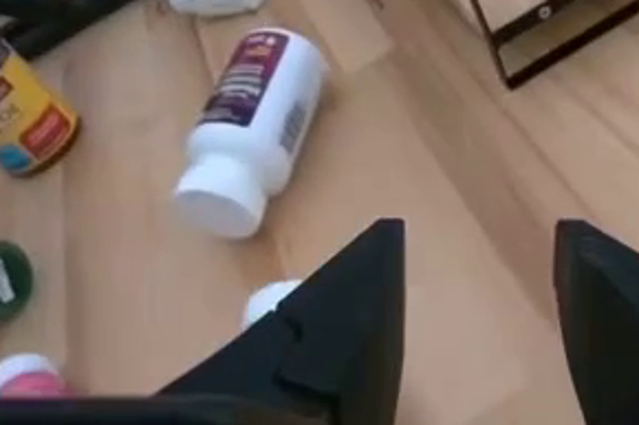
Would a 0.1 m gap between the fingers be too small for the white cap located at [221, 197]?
no
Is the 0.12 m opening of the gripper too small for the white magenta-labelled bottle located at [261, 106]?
no
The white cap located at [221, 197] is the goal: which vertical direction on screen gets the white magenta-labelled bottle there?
down
